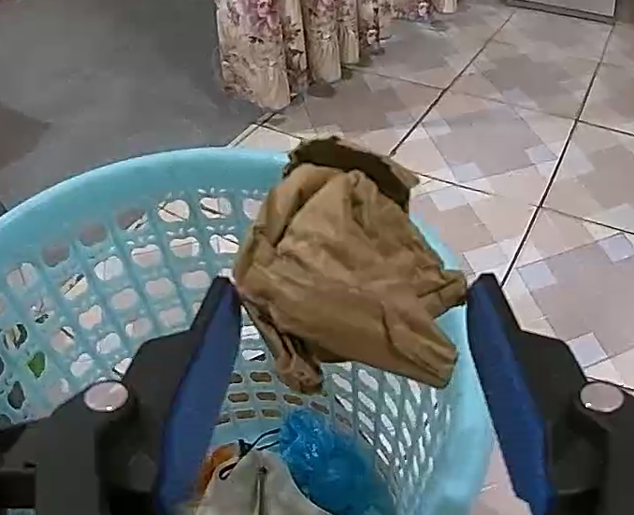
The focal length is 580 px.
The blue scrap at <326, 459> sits 35.6 centimetres from the camera.
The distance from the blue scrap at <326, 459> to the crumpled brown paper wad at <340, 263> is 27.9 centimetres.
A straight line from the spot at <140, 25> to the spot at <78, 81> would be 37.7 centimetres long.
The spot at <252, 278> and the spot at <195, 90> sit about 134.2 centimetres from each other.
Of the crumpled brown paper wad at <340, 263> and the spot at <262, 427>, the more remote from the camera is the spot at <262, 427>.
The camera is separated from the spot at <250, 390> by 39.3 centimetres.
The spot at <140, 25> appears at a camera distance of 172.9 centimetres.
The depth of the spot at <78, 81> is 148.3 centimetres.
